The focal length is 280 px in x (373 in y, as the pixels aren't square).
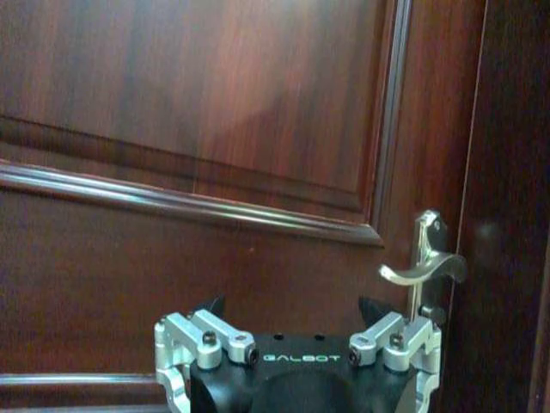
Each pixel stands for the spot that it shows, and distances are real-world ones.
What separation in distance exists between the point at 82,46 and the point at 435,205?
1.346ft

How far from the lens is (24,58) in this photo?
23.7cm

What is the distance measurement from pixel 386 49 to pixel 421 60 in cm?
5.1

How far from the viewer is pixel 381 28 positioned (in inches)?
13.08

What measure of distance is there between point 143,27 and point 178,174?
108 millimetres

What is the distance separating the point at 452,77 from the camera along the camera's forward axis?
1.177 ft

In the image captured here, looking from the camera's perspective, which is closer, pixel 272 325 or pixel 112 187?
pixel 112 187

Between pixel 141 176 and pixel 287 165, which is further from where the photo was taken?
pixel 287 165

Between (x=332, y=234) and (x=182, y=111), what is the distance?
0.19 m

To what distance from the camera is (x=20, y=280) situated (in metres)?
0.24

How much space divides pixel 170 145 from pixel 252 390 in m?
0.21

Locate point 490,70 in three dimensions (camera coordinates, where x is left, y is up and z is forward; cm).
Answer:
(-26.2, 13.1, 34.8)

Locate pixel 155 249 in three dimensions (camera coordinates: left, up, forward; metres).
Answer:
(0.123, -0.030, 0.271)

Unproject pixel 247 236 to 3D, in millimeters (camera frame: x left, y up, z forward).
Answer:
(36, -21, 295)

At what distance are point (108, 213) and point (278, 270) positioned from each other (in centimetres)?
17.2

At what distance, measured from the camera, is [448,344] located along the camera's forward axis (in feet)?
1.18

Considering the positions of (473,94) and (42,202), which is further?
(473,94)

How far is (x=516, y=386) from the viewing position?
29.4 centimetres

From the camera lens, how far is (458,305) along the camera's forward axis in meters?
0.35

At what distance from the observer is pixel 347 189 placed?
1.079 feet

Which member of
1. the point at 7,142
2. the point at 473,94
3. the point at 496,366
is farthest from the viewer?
the point at 473,94

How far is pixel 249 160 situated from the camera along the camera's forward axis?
295 mm

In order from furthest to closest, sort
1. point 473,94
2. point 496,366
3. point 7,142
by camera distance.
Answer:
1. point 473,94
2. point 496,366
3. point 7,142
